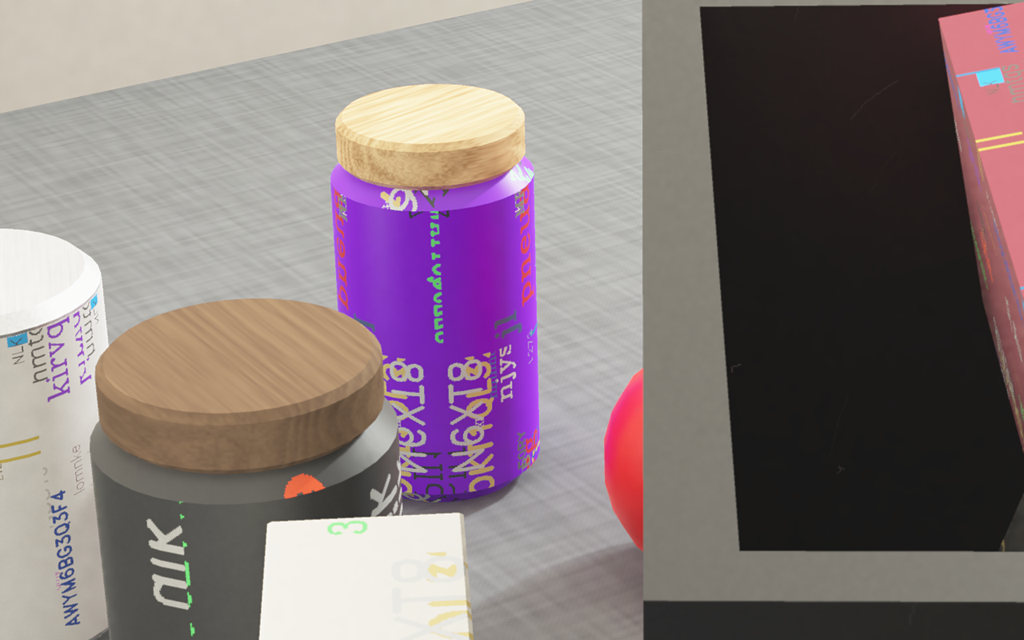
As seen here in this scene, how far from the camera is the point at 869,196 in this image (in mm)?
547

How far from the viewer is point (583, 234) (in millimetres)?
992

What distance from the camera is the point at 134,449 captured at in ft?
1.80

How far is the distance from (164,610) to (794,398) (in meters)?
0.15

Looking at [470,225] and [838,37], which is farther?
[470,225]

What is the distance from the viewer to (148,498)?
1.794 feet

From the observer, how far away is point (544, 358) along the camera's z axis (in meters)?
0.89

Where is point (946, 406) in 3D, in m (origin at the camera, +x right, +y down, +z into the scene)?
(0.100, 0.020, 0.567)

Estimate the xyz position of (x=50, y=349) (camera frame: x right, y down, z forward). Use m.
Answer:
(-0.126, 0.008, 0.670)

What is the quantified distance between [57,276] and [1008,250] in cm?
34.3

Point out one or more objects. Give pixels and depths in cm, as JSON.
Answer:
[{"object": "jar", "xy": [230, 455], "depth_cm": 54.0}]

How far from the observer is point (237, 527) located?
54.4 centimetres

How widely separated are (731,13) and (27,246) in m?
0.26

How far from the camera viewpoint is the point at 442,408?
2.525 feet

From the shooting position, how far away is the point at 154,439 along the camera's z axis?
0.54 m

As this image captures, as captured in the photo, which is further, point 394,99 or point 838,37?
point 394,99

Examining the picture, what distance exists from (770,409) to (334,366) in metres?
0.10

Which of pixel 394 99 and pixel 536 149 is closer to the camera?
pixel 394 99
